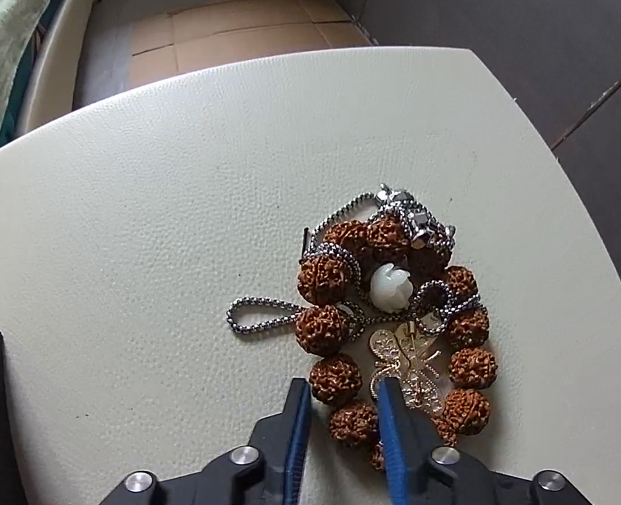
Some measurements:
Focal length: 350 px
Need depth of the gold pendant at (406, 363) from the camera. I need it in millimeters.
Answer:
Its depth is about 128 millimeters.
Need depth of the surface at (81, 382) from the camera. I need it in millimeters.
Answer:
Its depth is about 111 millimeters.
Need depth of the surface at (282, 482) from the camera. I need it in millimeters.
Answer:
Its depth is about 63 millimeters.
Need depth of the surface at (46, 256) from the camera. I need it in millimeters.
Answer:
Its depth is about 129 millimeters.
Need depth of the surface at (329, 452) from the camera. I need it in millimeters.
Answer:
Its depth is about 114 millimeters.
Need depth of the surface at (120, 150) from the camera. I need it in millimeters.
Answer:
Its depth is about 154 millimeters.
